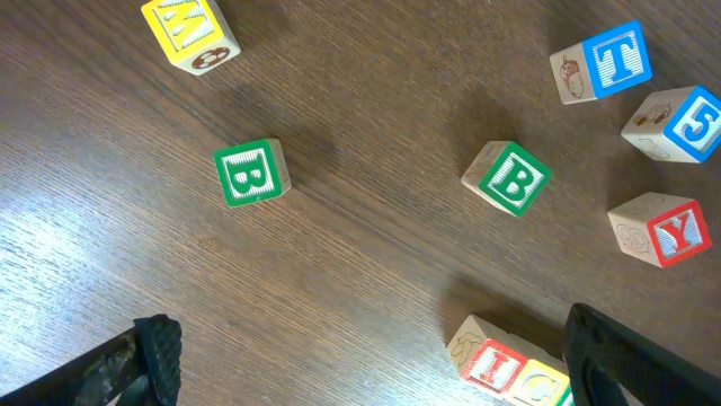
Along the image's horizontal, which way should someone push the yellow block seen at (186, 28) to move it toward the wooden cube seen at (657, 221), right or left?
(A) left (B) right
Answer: (B)
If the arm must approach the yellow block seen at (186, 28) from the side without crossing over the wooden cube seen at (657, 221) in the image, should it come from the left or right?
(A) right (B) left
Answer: (B)
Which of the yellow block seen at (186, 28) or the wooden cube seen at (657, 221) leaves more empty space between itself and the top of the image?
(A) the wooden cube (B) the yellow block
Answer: (A)
